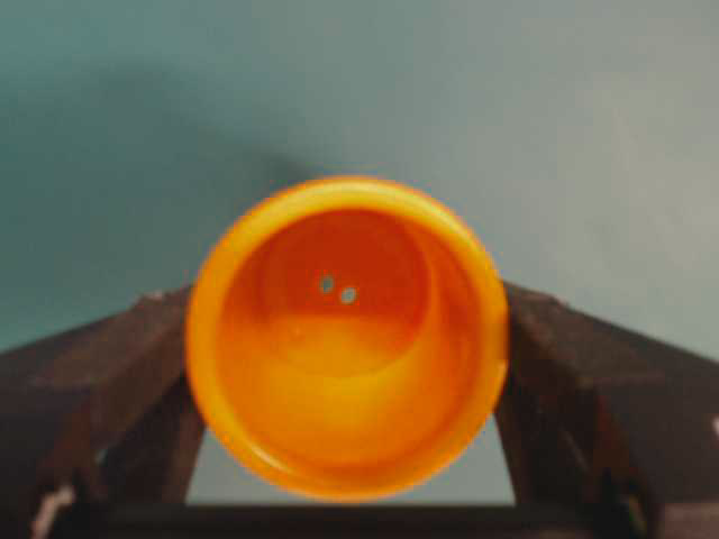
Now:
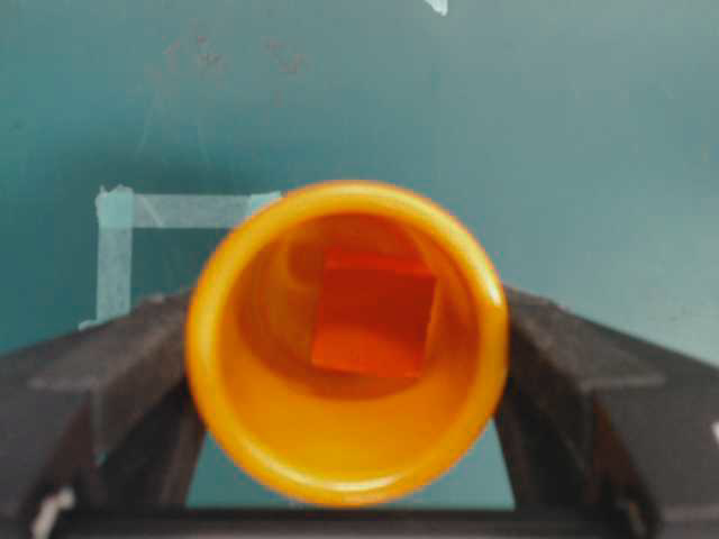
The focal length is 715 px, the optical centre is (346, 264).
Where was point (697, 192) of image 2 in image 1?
out of view
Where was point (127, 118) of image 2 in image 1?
out of view
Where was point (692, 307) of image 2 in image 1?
out of view
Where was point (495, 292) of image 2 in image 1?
moved
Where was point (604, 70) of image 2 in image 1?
out of view
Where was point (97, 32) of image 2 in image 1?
out of view
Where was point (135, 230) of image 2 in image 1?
out of view
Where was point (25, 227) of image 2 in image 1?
out of view
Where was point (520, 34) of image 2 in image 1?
out of view
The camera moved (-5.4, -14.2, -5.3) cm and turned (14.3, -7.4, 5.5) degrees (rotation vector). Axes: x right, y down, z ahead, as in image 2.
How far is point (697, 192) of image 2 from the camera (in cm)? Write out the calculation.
Same point in image 1: out of view, so can't triangulate
Depth ≈ 25.6 cm
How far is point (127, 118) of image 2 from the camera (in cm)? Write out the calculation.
Same point in image 1: out of view, so can't triangulate
Depth ≈ 25.4 cm
